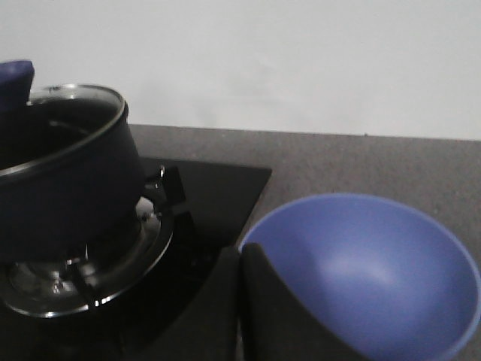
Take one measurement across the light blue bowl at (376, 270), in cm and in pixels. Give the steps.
True size ≈ 14.7 cm
Edges: (291, 202), (466, 341)
Size in pixels = √((466 − 291)² + (341 − 202)²) = 223 px
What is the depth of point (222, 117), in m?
0.576
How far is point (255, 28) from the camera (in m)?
0.478
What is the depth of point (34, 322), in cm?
32.0
